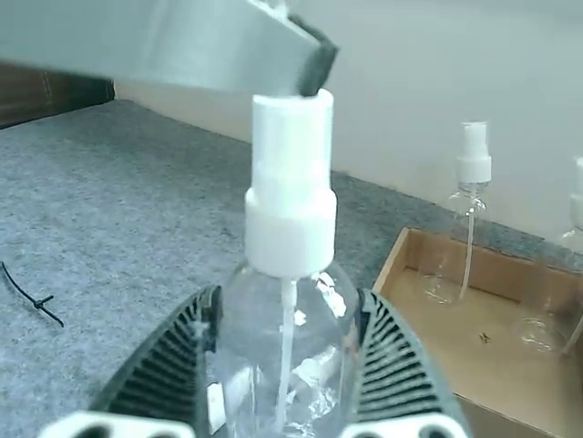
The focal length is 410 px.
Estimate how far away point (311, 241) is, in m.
0.100
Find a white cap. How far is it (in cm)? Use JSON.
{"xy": [290, 198], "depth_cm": 9.5}
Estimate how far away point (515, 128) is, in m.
0.412
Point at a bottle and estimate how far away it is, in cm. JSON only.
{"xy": [444, 262], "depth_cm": 35.5}
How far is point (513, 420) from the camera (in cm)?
21.4
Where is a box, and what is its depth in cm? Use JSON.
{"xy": [515, 391], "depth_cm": 27.3}
